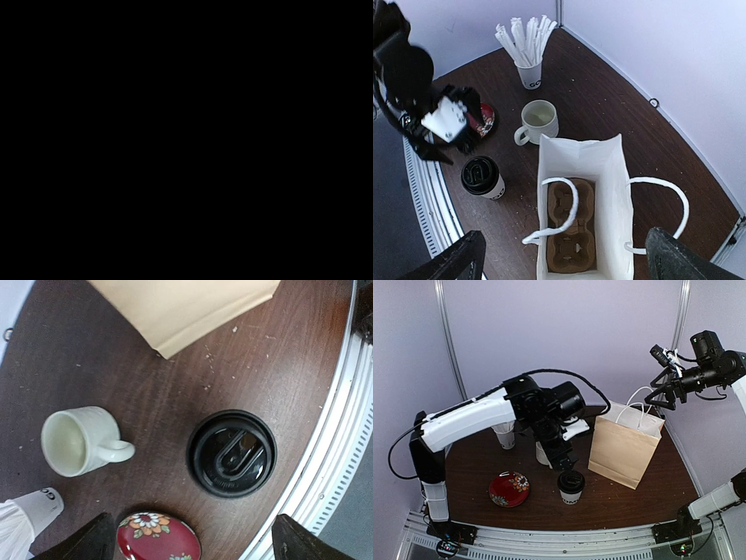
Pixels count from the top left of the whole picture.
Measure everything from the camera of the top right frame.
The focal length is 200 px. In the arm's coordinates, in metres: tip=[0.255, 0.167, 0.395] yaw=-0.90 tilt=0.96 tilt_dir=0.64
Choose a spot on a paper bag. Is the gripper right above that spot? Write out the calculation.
Paper bag: at (577, 157)
Spot straight below the gripper: (560, 245)
Gap right in the picture ≈ 0.026 m
Gap up in the picture ≈ 0.131 m
Picture right, in the arm's axes = (cos(yaw), sin(yaw)) = (cos(-0.90), sin(-0.90)) = (0.622, -0.783)
Picture up, in the arm's axes = (-sin(yaw), cos(yaw)) = (0.783, 0.622)
Move = gap right × picture right + gap up × picture up = 0.026 × (0.622, -0.783) + 0.131 × (0.783, 0.622) = (0.119, 0.061) m
Goal = tip + move = (0.255, 0.167) + (0.119, 0.061) = (0.374, 0.228) m
Distance to move = √(0.119² + 0.061²) = 0.134 m
Lined up (within 0.02 m)? 0.134 ≥ 0.02, so no
